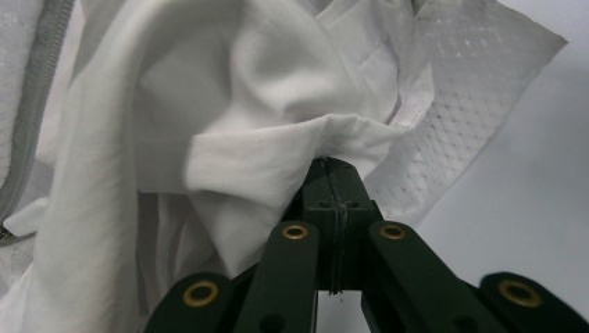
Looking through the camera, the surface at x=246, y=31 is about 3.3 inches away.
Between the surface at x=193, y=157 and the surface at x=368, y=279, the distance is 2.2 inches.
From where the picture was taken, the surface at x=386, y=318 is about 2.6 inches away.
The picture puts the surface at x=193, y=157 at a depth of 3.3 inches.
Between the surface at x=243, y=88 and the surface at x=402, y=247, the more distant from the lens is the surface at x=243, y=88.
The depth at the surface at x=368, y=279 is 2.9 inches.
The real-world distance between the surface at x=386, y=318 and the surface at x=246, y=31 is approximately 3.2 inches.
The estimated depth of the surface at x=278, y=22 from the camera is 3.3 inches.
